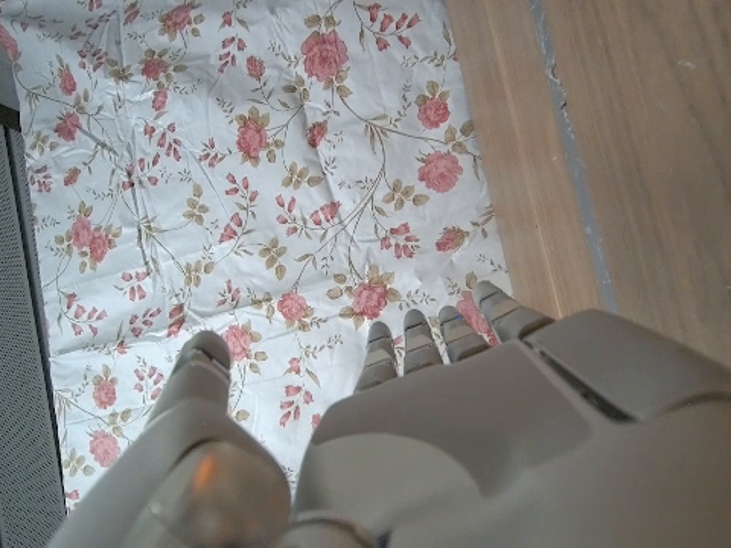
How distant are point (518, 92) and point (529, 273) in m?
0.178

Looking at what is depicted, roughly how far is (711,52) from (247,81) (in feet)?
2.115

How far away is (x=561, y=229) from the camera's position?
0.915ft

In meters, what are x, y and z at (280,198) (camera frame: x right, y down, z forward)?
(-0.145, -0.118, 0.589)

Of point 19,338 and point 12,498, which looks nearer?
point 12,498

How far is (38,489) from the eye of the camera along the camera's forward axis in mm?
1181

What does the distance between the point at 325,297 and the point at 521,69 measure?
37.8 cm

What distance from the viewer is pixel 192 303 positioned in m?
0.611

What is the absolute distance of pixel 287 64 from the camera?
605 mm

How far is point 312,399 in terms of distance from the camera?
543 mm

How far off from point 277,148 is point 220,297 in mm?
258

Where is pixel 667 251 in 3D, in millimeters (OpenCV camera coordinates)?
(148, -10, 163)

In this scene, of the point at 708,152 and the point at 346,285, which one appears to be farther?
the point at 346,285

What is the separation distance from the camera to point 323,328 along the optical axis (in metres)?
0.545

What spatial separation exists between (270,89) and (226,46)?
124mm

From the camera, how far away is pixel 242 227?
601 millimetres

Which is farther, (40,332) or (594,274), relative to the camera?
(40,332)

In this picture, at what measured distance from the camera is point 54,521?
3.941 feet

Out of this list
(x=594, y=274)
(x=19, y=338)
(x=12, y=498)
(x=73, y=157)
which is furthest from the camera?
(x=19, y=338)

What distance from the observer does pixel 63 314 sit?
2.179ft

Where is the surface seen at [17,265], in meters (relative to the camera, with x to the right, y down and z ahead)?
(-1.281, -0.027, 1.279)

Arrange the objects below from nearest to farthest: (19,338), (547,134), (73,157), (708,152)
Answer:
(708,152), (547,134), (73,157), (19,338)

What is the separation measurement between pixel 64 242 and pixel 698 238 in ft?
2.981
